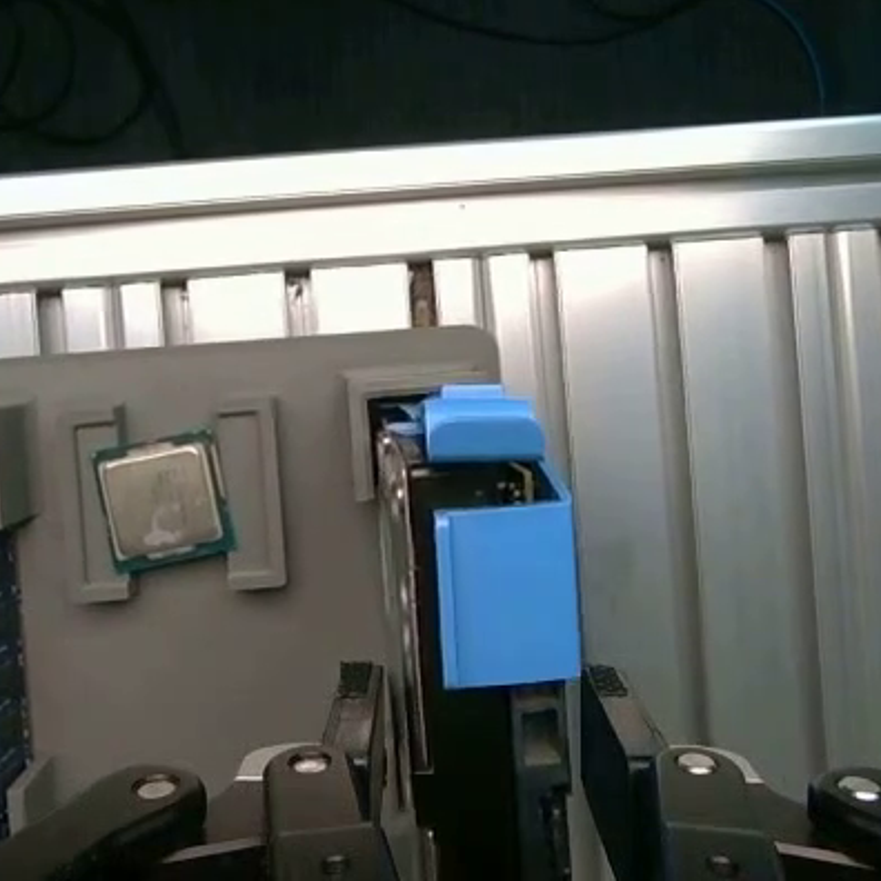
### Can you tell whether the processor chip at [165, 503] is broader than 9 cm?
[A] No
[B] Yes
A

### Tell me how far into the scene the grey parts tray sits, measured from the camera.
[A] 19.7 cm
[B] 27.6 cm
B

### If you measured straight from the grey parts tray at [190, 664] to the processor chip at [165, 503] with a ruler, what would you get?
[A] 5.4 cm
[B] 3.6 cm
A

